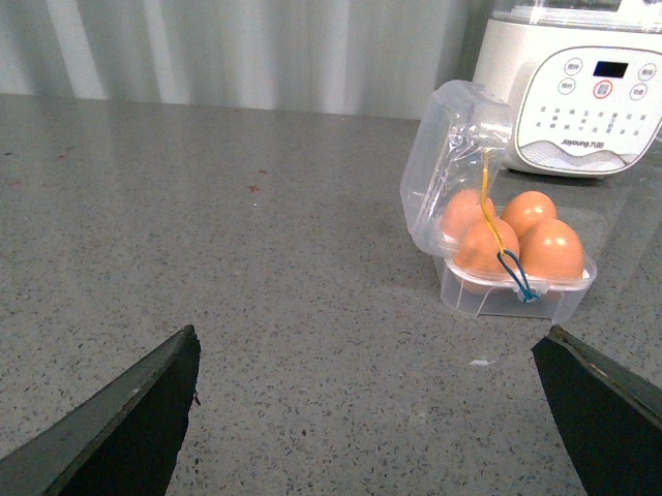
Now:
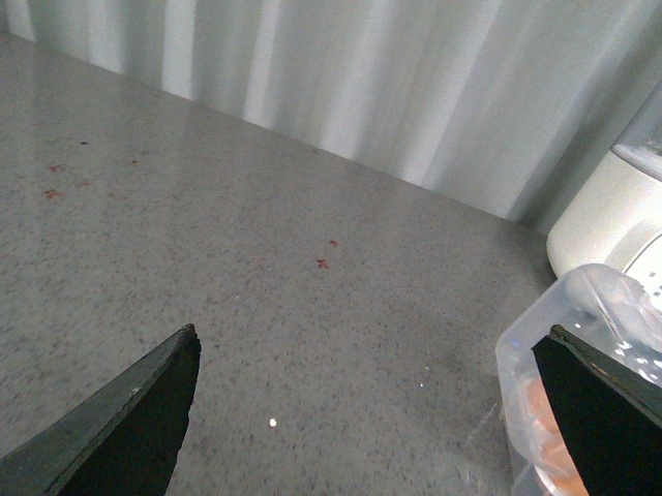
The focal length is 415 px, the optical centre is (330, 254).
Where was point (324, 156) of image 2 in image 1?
[247, 113]
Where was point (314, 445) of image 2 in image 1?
[262, 305]
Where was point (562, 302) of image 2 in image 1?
[428, 122]
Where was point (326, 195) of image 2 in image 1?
[252, 140]
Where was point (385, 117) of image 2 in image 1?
[289, 56]
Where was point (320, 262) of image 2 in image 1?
[251, 188]
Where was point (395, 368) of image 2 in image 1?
[330, 243]
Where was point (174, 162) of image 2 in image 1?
[100, 148]
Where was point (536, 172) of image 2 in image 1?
[441, 66]
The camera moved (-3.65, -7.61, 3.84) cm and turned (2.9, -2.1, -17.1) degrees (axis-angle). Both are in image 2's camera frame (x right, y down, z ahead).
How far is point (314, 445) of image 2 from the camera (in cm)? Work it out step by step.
Match in image 1: (262, 305)
Lens distortion: small
Corrected for the turn = (262, 305) rotated by (-2.9, 2.1, 17.1) degrees = (262, 306)
Parallax in y = 306 - 445 = -139 px
Pixels from centre = 306 - 254 = 52 px
Depth = (focal length * move down - pixels from centre * move ahead) / parallax = (415 * (-7.61) - 52 * 3.84) / (-139) = (-3158.15 - 199.68) / (-139) = -3357.83 / (-139) = 24.2 cm
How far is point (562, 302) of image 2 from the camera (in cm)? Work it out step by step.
Match in image 1: (428, 122)
Lens distortion: small
Corrected for the turn = (428, 122) rotated by (-2.9, 2.1, 17.1) degrees = (474, 180)
Parallax in y = 180 - 302 = -122 px
Pixels from centre = 180 - 254 = -74 px
Depth = (focal length * move down - pixels from centre * move ahead) / parallax = (415 * (-7.61) - (-74) * 3.84) / (-122) = (-3158.15 - (-284.16)) / (-122) = -2873.99 / (-122) = 23.6 cm
